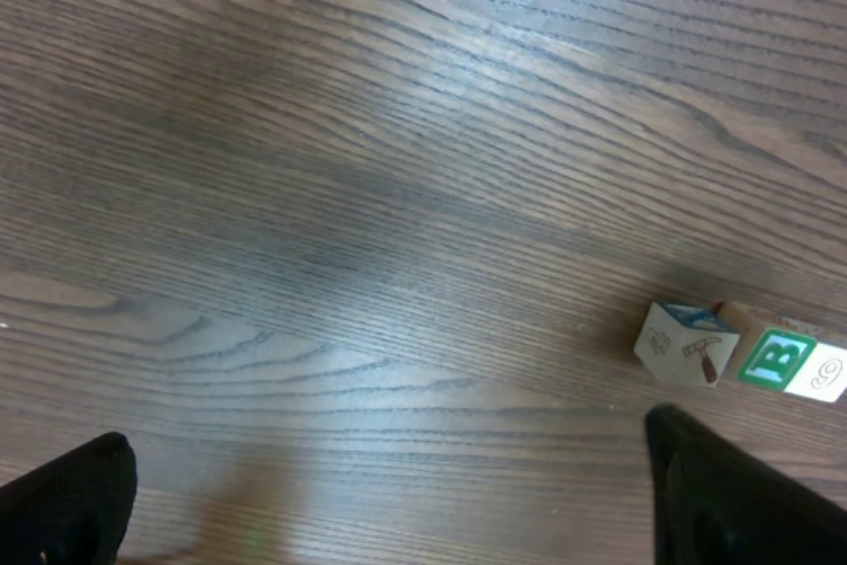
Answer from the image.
Q1. How far ahead, along the approach direction, is the brown hammer drawing from the gripper fingers? (in cm) Use a full sentence.
A1. The brown hammer drawing lies ahead of the gripper tips, along the gripper axis, by 12.9 centimetres.

Q2. Need the left-right offset of the brown hammer drawing wrt the fingertips. (in cm) Use a full sentence.
A2. The horizontal offset in the image from the tool tip to the brown hammer drawing is 14.5 centimetres right.

